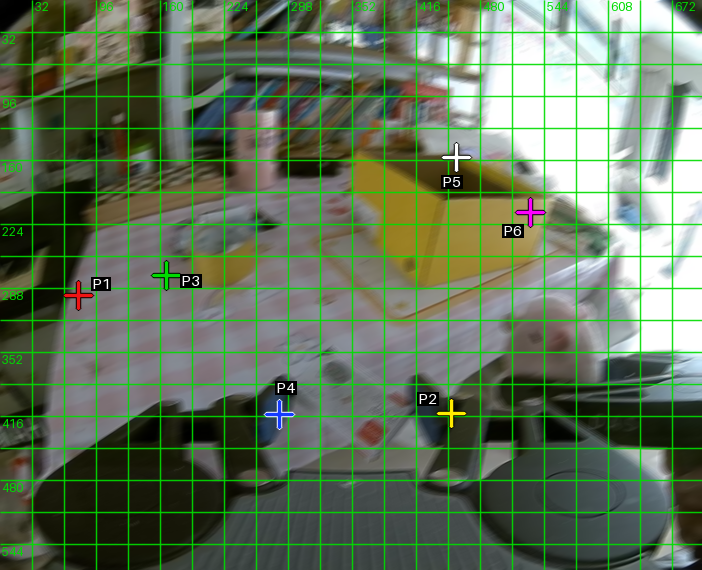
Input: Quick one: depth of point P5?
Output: Somewhere near 54.7 centimeters.
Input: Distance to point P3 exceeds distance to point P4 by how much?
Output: Around 25.2 centimeters, I think.
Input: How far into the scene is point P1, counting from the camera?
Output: 32.1 centimeters, roughly.
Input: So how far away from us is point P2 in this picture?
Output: About 9.7 centimeters from the camera.
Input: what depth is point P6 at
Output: Around 39.8 centimeters.
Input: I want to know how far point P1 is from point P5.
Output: Around 65.3 centimeters.
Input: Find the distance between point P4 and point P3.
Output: Somewhere around 33.6 centimeters.
